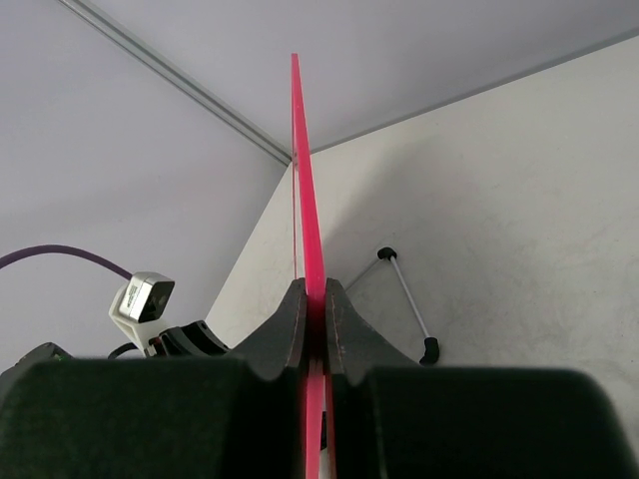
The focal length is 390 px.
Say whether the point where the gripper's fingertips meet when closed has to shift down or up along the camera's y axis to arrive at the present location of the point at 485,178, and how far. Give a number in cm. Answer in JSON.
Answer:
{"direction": "up", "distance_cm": 8.2}

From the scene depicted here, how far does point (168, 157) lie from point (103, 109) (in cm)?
14.5

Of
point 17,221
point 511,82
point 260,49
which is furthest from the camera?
point 17,221

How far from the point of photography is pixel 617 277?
23.9 centimetres

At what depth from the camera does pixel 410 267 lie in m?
0.392

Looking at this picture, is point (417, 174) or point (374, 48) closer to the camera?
point (417, 174)

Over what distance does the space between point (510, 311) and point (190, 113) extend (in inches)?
30.33

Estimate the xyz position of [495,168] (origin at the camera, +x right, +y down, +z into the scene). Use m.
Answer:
(0.167, -0.073, 0.370)

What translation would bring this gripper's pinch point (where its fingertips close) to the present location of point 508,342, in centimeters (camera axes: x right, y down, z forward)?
(13.3, 5.1, 12.2)

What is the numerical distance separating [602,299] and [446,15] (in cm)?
33.3

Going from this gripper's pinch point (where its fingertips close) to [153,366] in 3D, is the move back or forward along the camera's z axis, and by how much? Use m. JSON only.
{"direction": "back", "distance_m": 0.115}

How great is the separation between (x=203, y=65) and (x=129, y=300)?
1.862 feet

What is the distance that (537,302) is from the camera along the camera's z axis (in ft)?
0.886

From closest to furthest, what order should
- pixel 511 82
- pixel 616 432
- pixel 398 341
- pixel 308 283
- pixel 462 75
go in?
1. pixel 616 432
2. pixel 308 283
3. pixel 398 341
4. pixel 511 82
5. pixel 462 75

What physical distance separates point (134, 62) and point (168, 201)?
11.21 inches

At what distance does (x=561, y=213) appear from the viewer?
291 mm

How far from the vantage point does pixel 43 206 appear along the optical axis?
0.708 m

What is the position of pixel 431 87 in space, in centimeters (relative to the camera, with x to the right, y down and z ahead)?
(15.2, -21.5, 53.0)

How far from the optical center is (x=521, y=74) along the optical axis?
0.436 meters

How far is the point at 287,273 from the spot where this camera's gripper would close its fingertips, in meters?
0.463

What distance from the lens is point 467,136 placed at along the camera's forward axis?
0.431m

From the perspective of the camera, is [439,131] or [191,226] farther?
[191,226]

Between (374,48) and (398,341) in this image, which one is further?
(374,48)

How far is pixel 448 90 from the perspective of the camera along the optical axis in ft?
1.706

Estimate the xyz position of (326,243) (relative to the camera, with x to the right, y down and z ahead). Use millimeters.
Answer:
(9, -1, 557)

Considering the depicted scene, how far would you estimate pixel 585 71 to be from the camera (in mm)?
347

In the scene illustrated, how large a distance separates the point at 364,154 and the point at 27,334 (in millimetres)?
680
